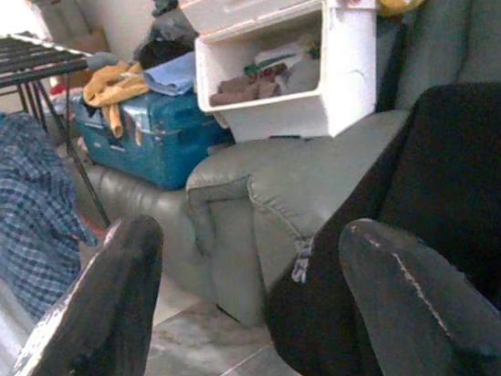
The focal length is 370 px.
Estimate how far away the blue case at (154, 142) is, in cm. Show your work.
Actual size ≈ 24.6 cm
Endpoints: (151, 92), (157, 184)
Apparent size = √((157 − 151)² + (184 − 92)²) = 92 px
Distance = focal length × actual size / apparent size = 370 × 24.6 / 92 = 98.9 cm
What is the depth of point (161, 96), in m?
0.970
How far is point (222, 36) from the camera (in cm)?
90.6
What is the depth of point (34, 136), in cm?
70.9
